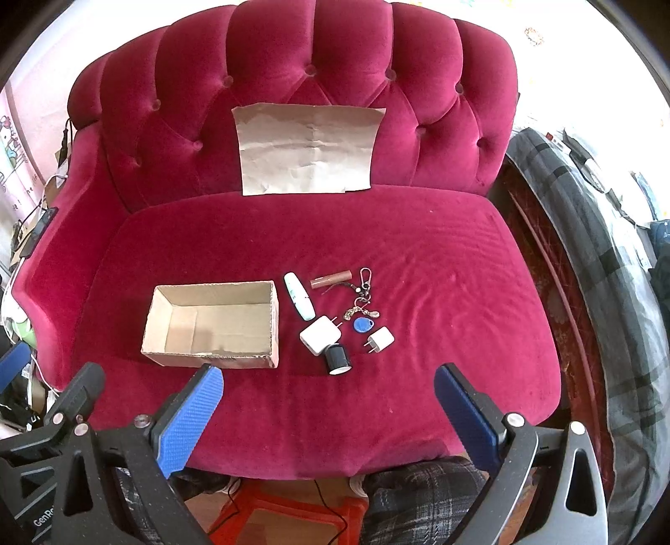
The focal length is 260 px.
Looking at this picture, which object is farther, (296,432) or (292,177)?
(292,177)

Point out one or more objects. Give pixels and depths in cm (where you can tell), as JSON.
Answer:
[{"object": "red sofa seat", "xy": [439, 272], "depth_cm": 47.8}, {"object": "blue fob", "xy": [362, 325], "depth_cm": 41.9}, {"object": "black cylinder", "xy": [337, 358], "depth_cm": 36.4}, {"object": "white-and-mint stick", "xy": [299, 295], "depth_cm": 42.1}, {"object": "dark plaid bed", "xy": [606, 252]}, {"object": "small white charger", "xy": [380, 339], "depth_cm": 38.7}]

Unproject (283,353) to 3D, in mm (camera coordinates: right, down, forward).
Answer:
(-75, 100, 393)

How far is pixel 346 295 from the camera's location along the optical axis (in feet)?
1.466

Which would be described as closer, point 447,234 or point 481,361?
point 481,361

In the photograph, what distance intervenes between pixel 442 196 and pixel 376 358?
45.8 centimetres

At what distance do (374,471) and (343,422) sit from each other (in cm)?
10.7

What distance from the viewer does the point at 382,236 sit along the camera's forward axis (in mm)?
513

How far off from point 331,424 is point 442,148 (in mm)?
651

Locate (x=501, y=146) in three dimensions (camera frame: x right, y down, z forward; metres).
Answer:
(0.475, -0.398, 0.516)

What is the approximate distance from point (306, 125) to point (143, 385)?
592mm

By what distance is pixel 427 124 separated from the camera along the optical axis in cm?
49.7

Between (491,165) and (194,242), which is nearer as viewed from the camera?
(194,242)

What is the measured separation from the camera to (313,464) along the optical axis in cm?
32.7

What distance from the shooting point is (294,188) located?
0.570 meters

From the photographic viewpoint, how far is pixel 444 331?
42.2 cm

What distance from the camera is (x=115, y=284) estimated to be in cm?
42.8

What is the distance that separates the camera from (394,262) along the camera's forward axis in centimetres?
48.3
